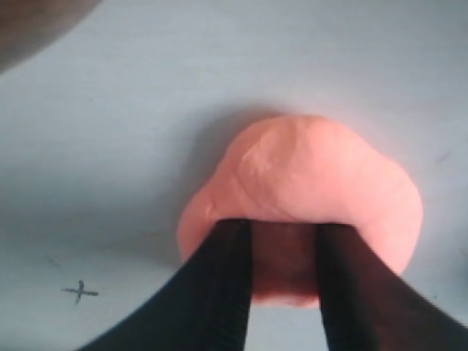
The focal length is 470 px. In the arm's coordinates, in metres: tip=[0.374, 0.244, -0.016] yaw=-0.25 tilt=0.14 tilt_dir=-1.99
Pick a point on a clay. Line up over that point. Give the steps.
Clay: at (296, 172)
Where the gripper would land: (287, 245)
Gap right in the picture ≈ 0.001 m
Gap up in the picture ≈ 0.024 m
Picture right, in the arm's axes = (cos(yaw), sin(yaw)) = (cos(-0.25), sin(-0.25)) = (0.969, -0.247)
Picture up, in the arm's axes = (-sin(yaw), cos(yaw)) = (0.247, 0.969)
Move = gap right × picture right + gap up × picture up = 0.001 × (0.969, -0.247) + 0.024 × (0.247, 0.969) = (0.007, 0.023) m
Target = tip + move = (0.374, 0.244) + (0.007, 0.023) = (0.381, 0.267) m
Distance to move = √(0.007² + 0.023²) = 0.024 m
Lined up before moving (within 0.02 m)? 0.024 ≥ 0.02, so no
